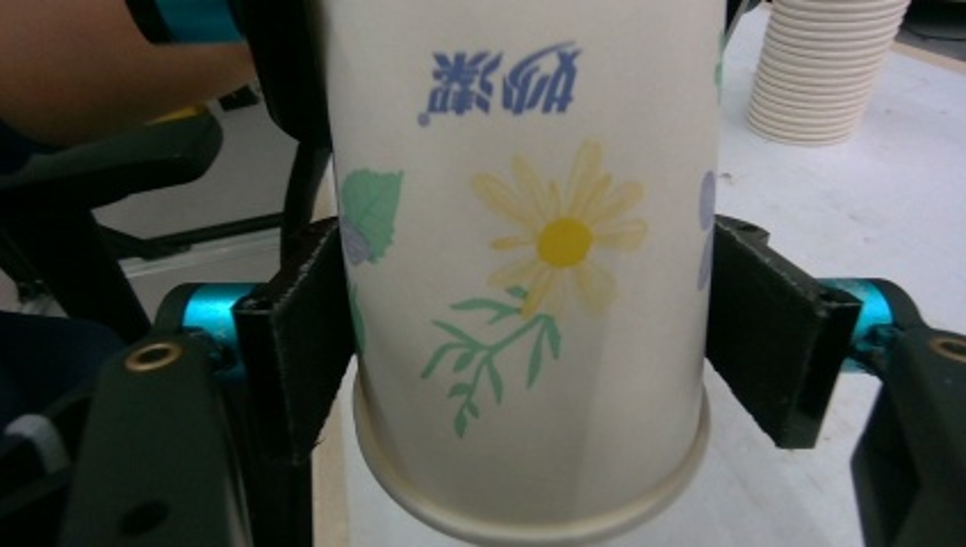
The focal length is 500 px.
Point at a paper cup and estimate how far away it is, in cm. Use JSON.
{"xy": [525, 110], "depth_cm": 6.4}
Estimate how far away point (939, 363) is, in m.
0.07
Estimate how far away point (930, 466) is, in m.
0.06
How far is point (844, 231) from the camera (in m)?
0.27
